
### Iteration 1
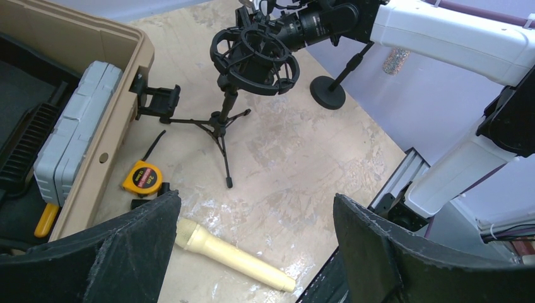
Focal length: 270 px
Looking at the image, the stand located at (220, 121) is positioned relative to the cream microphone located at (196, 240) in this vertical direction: up.
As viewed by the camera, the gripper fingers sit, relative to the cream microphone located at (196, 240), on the right.
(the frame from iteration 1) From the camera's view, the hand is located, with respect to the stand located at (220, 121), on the right.

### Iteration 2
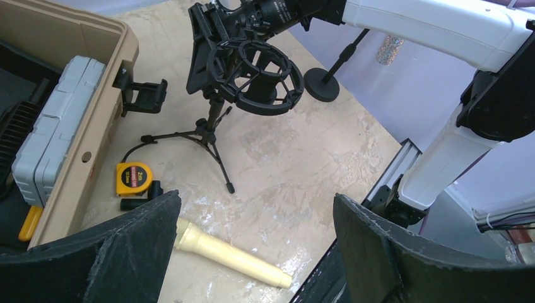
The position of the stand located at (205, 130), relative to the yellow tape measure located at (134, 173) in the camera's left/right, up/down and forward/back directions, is 4.5 inches right, 3.0 inches up and 1.1 inches forward.
